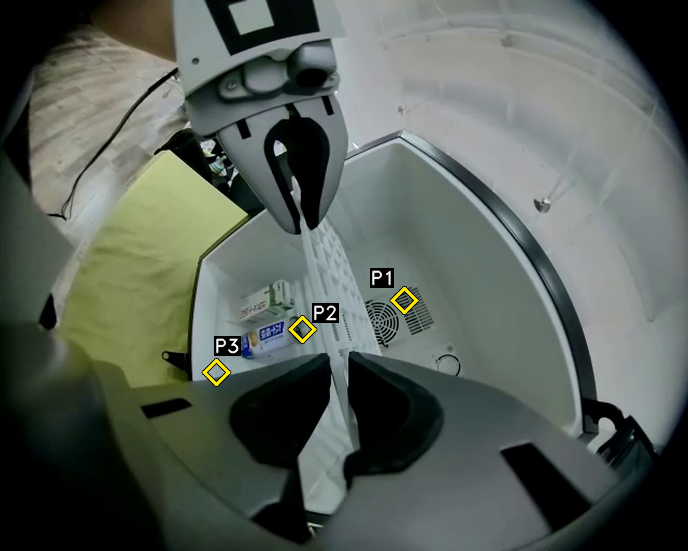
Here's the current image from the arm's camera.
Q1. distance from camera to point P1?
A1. 30.7 centimetres

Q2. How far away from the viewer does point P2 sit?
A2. 26.8 centimetres

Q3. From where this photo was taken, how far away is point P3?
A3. 20.5 centimetres

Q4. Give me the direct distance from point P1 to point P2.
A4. 20.0 centimetres

